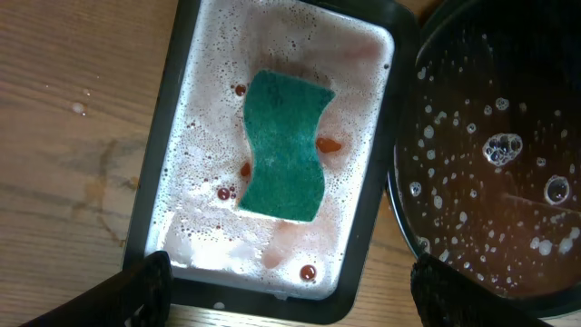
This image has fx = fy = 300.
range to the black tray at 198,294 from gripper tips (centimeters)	18.6
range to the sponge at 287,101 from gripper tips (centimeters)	16.2
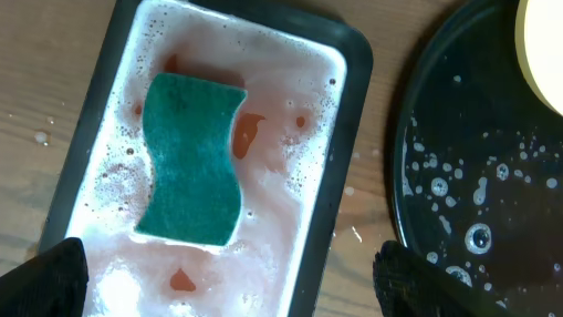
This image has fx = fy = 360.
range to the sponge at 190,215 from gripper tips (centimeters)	17.4
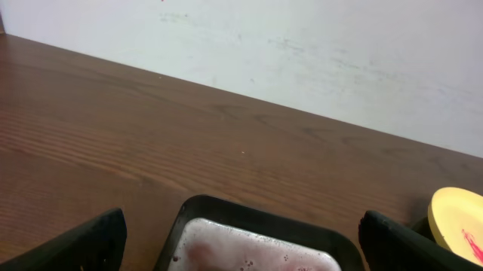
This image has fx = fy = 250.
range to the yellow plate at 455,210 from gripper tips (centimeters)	43.1
